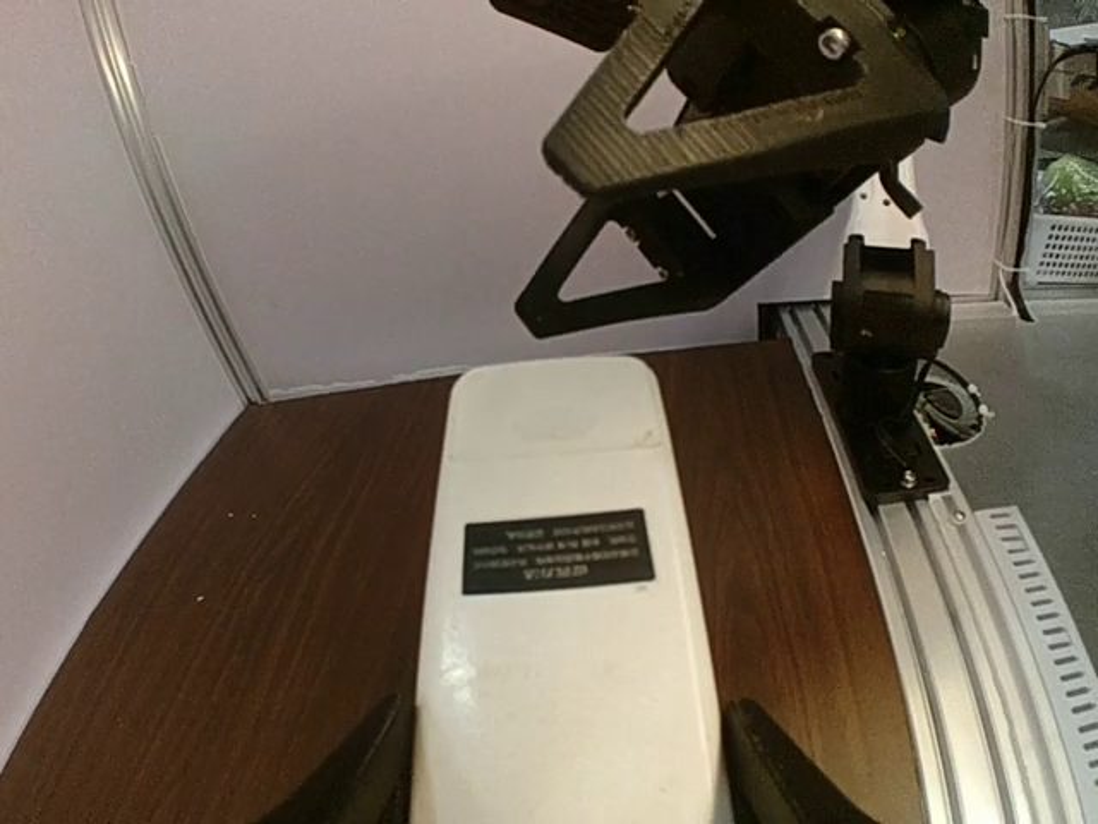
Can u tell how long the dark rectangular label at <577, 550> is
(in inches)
About 1.4 inches.
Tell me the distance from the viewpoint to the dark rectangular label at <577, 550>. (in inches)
About 4.3 inches.
